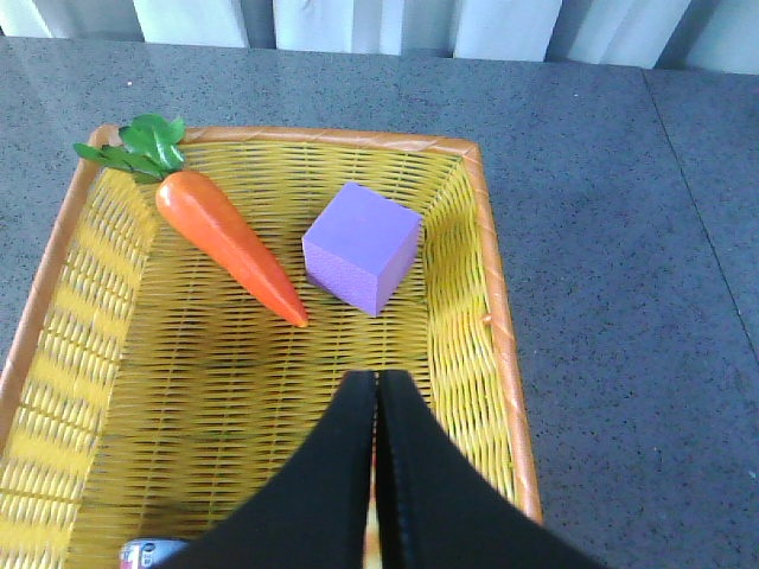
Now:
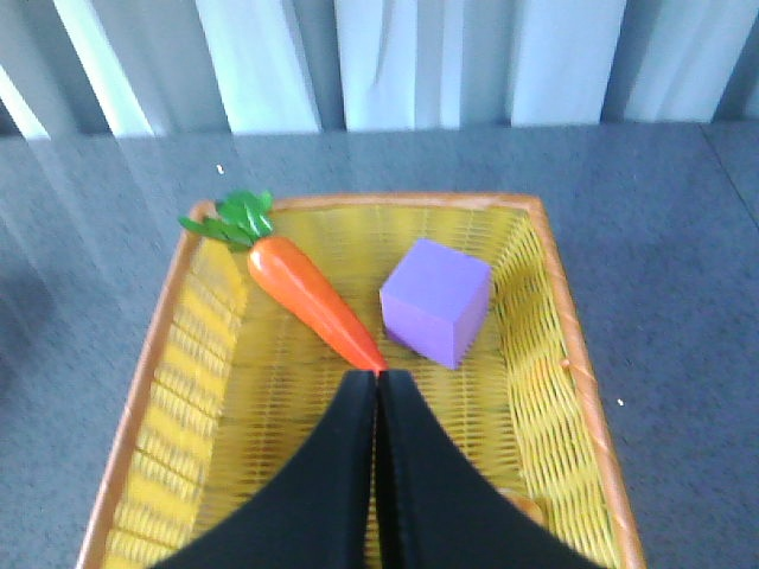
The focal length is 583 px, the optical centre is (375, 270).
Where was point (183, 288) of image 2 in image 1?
[78, 224]
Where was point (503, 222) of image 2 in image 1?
[437, 166]
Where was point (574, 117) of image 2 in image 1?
[518, 54]
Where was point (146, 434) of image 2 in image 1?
[32, 388]
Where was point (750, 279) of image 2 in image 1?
[672, 234]
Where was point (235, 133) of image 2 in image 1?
[149, 43]
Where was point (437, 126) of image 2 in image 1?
[375, 51]
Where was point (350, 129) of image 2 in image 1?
[280, 49]
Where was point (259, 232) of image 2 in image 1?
[169, 164]
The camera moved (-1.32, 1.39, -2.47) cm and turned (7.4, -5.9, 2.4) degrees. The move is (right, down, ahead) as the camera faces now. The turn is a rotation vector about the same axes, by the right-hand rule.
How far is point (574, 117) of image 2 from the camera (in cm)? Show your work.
Match in image 1: (518, 54)
Lens distortion: small
Corrected for the turn = (518, 54) rotated by (-7.4, 5.9, -2.4) degrees = (569, 124)
Disparity in y = 124 - 117 = 7 px, too small to triangulate
Depth by eye ≈ 64.5 cm
